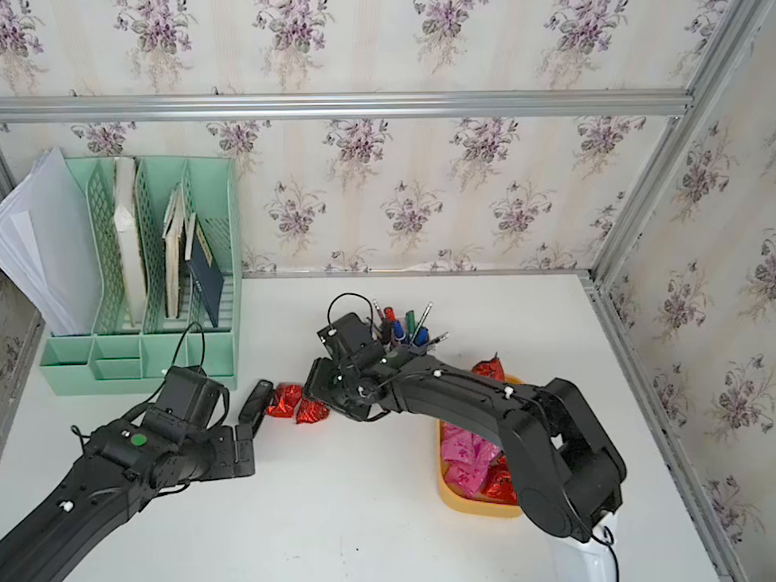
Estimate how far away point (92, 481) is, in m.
0.52
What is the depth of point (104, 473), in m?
0.53
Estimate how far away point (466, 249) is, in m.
1.25
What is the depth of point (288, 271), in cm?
127.3
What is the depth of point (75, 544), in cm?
57.6
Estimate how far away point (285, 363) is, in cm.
109.7
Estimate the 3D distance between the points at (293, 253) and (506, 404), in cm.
73.5
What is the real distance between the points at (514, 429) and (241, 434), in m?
0.35
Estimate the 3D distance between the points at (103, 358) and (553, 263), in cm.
96.2
